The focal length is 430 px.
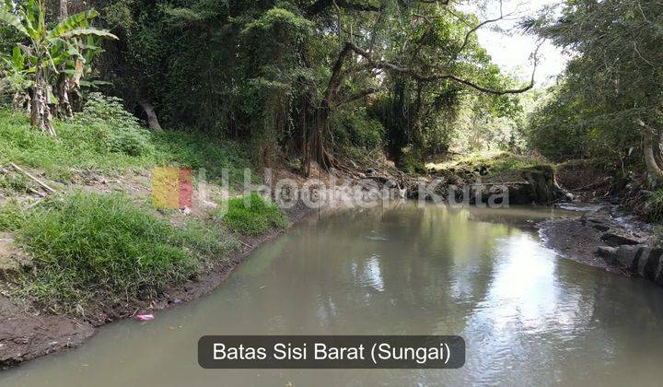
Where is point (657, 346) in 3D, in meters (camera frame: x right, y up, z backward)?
(3.36, -1.58, -4.45)

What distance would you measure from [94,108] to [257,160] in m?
4.59

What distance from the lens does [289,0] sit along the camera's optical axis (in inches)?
461

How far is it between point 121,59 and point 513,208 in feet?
44.6

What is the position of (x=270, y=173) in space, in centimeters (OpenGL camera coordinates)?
(-187, 60, -1318)

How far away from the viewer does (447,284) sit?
6328 mm

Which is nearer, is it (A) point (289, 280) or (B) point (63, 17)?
(A) point (289, 280)

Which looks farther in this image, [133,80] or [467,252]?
[133,80]

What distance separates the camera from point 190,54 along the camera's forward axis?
41.3 feet

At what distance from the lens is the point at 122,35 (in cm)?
1244

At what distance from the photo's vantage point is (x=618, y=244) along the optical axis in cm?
812

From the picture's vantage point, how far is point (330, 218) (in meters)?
12.0

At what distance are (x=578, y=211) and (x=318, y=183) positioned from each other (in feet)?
28.6

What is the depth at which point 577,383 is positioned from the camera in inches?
146

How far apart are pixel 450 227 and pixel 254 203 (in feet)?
17.4

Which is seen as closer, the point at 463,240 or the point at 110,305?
the point at 110,305

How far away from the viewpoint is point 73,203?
5145 mm

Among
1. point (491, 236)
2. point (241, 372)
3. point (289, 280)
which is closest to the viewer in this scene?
point (241, 372)

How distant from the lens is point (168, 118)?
12969 millimetres

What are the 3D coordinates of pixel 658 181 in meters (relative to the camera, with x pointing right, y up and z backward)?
(8.37, 0.32, -11.05)

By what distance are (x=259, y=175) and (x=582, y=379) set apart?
33.1 ft

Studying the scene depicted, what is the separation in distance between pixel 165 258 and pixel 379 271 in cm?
327

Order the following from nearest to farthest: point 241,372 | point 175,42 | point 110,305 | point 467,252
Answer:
point 241,372, point 110,305, point 467,252, point 175,42
